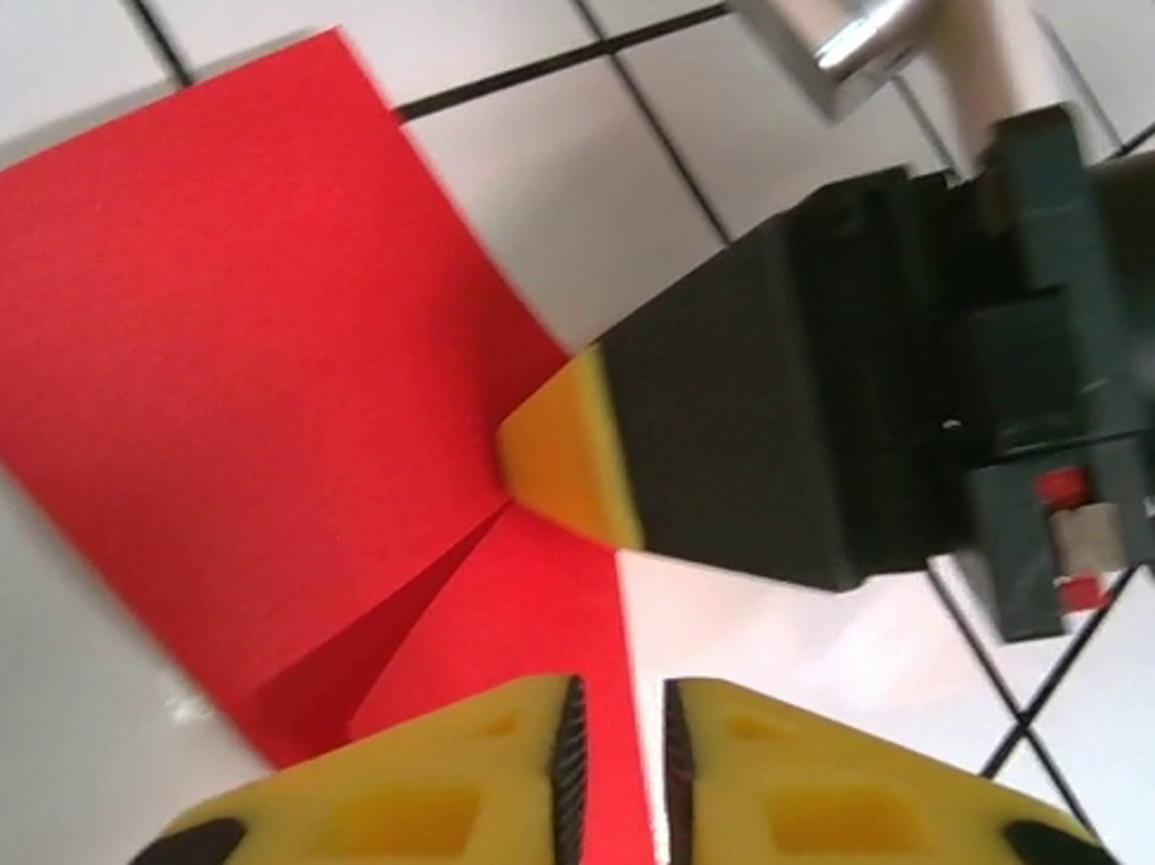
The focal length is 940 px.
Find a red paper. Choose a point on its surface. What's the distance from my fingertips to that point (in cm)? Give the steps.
Where the fingertips would meet: pixel (626, 719), depth: about 9.4 cm
Red paper: pixel (220, 320), depth: about 16.6 cm
Forward = object depth - fingertip depth = 16.6 - 9.4 = 7.2 cm
Right of the fingertips: about -7.1 cm
Down from the fingertips: about -4.5 cm
Distance = sqrt(forward^2 + right^2 + down^2) = sqrt(7.2^2 + (-7.1)^2 + (-4.5)^2) = 11.1 cm
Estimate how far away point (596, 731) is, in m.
0.177
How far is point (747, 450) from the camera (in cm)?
14.5
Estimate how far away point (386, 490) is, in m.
0.172
